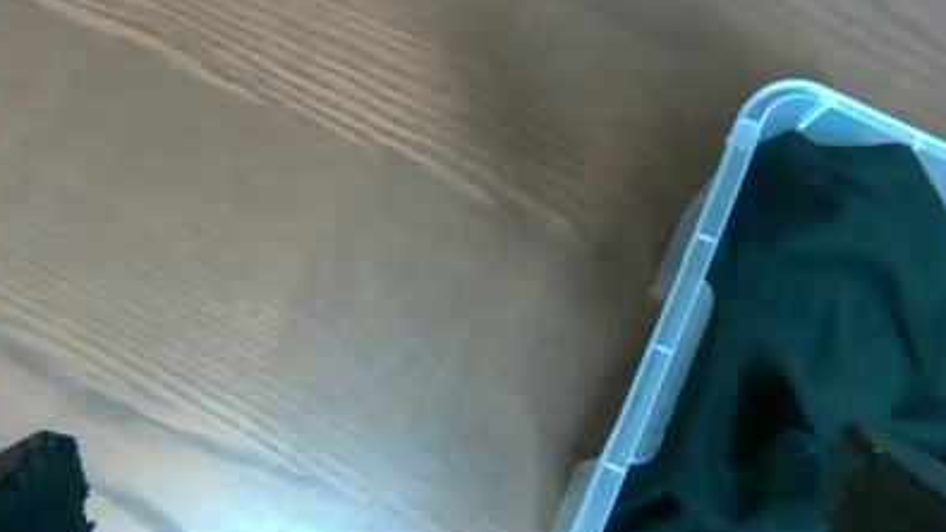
Sideways distance, fingertips to the black garment at column 858, row 329 in metres?

0.187 m to the right.

How far past the fingertips, in the pointing direction, is the black garment at column 858, row 329 in metres?

0.210 m more.

